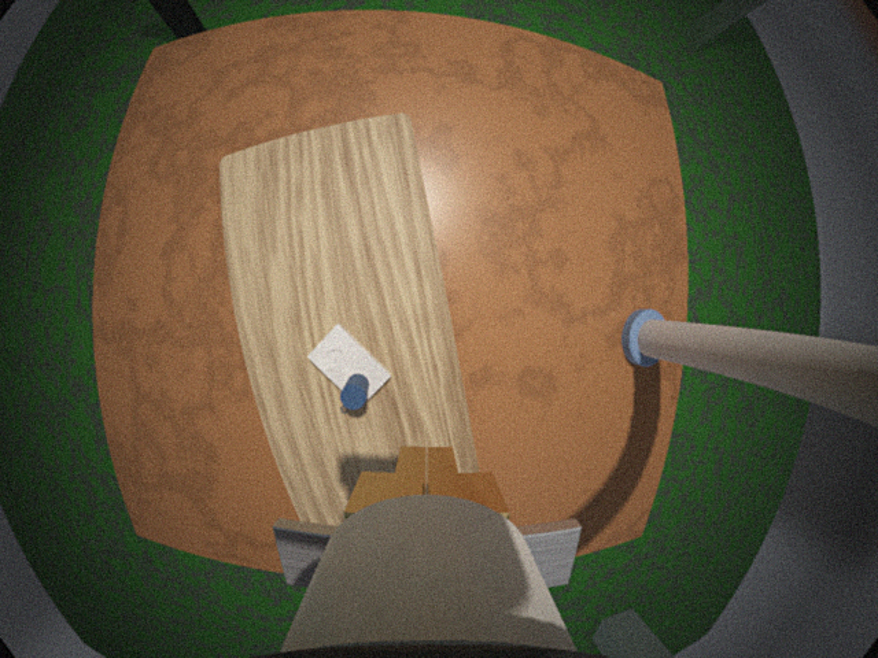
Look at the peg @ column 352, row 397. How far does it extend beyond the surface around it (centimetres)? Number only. 6
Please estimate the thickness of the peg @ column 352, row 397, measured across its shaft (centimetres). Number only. 3
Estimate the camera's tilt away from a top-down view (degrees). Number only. 9
